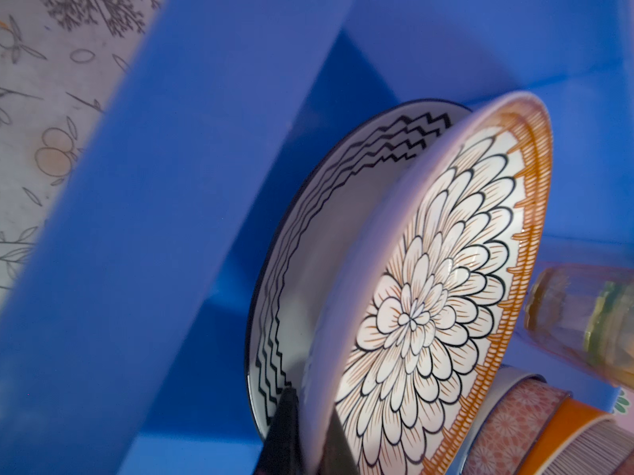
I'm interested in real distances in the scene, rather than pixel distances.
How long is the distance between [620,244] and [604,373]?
9.0 centimetres

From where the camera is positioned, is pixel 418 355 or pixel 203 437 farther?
pixel 418 355

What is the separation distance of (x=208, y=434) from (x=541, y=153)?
8.75 inches

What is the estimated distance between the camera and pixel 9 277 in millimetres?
96

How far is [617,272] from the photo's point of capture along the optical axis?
0.674ft

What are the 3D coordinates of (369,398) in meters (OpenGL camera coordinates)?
(0.028, -0.081, -0.141)

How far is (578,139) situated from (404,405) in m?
0.165

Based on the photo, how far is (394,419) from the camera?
163 mm

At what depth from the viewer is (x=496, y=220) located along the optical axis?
0.169 m

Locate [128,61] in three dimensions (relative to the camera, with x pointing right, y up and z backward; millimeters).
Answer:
(-75, 65, -105)

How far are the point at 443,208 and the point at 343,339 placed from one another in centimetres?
10.6

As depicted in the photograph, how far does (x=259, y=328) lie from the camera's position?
98mm

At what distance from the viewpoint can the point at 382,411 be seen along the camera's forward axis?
154mm

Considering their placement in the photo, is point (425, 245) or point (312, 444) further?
point (425, 245)

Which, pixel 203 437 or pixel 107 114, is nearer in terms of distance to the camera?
pixel 107 114

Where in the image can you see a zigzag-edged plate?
[308,230]

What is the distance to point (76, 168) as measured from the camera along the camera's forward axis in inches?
3.98

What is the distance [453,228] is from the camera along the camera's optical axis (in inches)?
6.22
